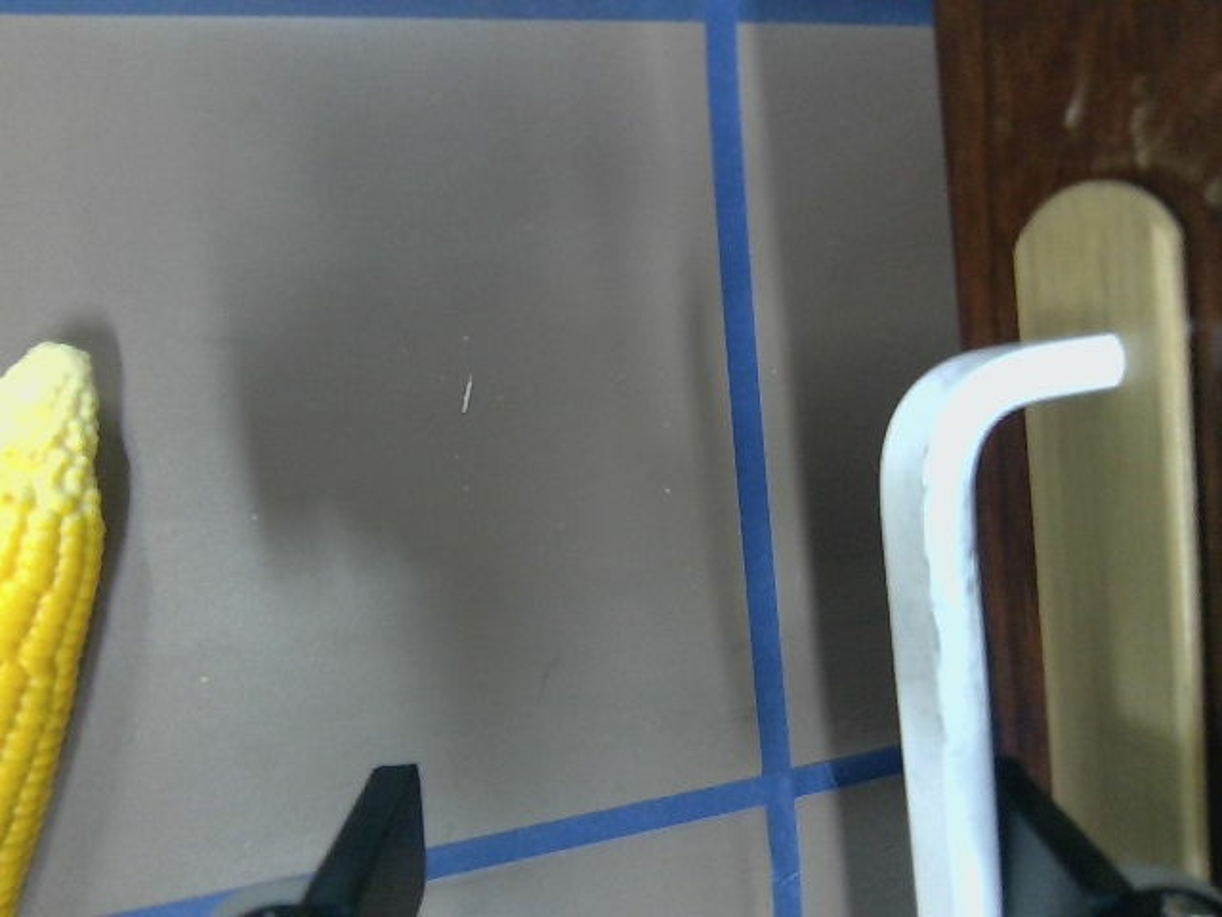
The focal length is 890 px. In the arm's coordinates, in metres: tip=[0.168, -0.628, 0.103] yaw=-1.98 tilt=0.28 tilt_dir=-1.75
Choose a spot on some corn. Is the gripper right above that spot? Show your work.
Corn: pixel (48, 400)
Spot straight below the gripper: (564, 641)
Gap right in the picture ≈ -0.122 m
Gap up in the picture ≈ 0.072 m
Picture right, in the arm's axes = (cos(yaw), sin(yaw)) = (cos(-1.98), sin(-1.98)) = (-0.398, -0.917)
Picture up, in the arm's axes = (-sin(yaw), cos(yaw)) = (0.917, -0.398)
Move = gap right × picture right + gap up × picture up = -0.122 × (-0.398, -0.917) + 0.072 × (0.917, -0.398) = (0.115, 0.083) m
Goal = tip + move = (0.168, -0.628) + (0.115, 0.083) = (0.283, -0.545) m
Length of the move = √(0.115² + 0.083²) = 0.142 m
Lined up (within 0.02 m)? 0.142 ≥ 0.02, so no
